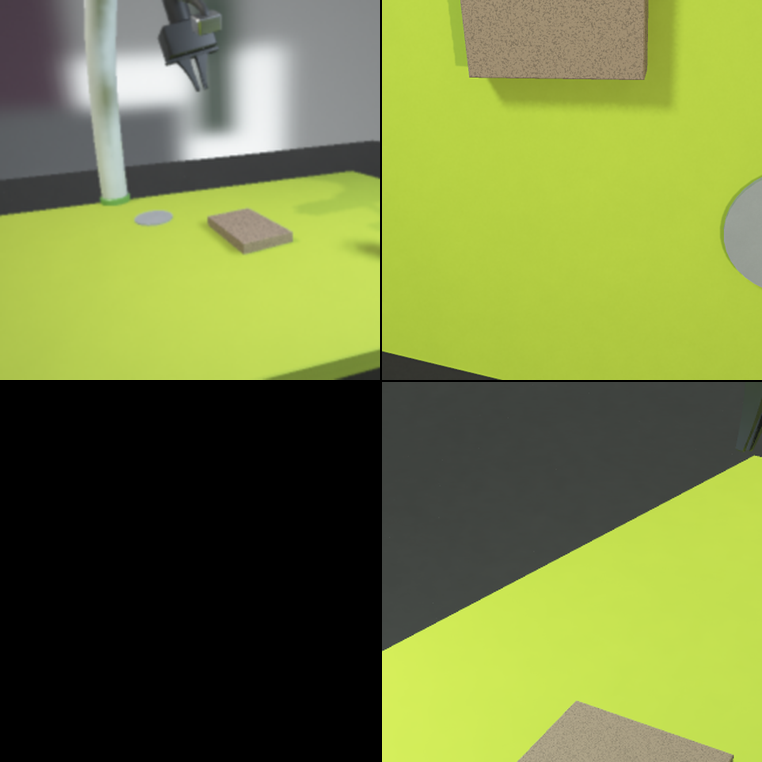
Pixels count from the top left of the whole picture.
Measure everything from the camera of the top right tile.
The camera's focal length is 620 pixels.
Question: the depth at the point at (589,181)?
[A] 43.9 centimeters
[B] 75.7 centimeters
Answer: [A]

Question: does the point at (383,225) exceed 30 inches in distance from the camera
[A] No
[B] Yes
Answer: [A]

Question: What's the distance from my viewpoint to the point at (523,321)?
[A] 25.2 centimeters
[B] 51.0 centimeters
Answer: [B]

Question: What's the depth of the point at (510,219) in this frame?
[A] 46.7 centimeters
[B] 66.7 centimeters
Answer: [A]

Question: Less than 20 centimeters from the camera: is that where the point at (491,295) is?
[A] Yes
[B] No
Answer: [B]

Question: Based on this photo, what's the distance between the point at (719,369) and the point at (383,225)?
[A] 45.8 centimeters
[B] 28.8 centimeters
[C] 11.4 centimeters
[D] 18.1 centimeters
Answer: [B]

